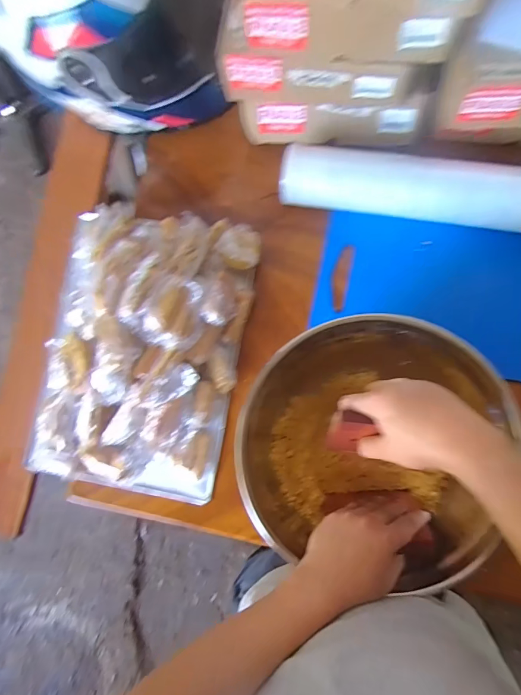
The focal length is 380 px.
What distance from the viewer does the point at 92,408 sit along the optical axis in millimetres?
543

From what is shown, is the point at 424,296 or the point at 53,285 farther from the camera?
the point at 53,285

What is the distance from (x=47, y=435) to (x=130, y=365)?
21.2 centimetres

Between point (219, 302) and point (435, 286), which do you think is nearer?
point (219, 302)

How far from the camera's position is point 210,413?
1.946ft

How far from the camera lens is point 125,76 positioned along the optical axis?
590mm

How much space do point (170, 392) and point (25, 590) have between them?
1.30 metres

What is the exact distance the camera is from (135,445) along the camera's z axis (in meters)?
0.56

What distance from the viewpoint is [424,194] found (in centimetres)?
60.5

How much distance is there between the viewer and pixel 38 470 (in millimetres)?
609

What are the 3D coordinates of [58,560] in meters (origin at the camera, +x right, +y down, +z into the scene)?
(-0.729, 0.770, 1.291)

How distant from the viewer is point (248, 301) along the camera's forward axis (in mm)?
623

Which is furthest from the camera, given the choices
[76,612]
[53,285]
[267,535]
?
[76,612]

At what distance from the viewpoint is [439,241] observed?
2.059ft

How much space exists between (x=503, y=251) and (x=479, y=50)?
25.9 cm

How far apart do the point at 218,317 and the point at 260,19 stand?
373mm

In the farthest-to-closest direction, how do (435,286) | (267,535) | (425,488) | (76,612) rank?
(76,612)
(435,286)
(425,488)
(267,535)

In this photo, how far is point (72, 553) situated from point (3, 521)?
86.7 cm

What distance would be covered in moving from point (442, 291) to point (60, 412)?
634 mm

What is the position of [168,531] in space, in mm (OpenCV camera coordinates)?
(-329, 656, 1279)

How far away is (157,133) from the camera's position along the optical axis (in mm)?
740

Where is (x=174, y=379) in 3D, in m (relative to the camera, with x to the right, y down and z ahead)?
(-0.121, 0.048, 0.528)

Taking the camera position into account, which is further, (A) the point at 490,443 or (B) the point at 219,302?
(B) the point at 219,302
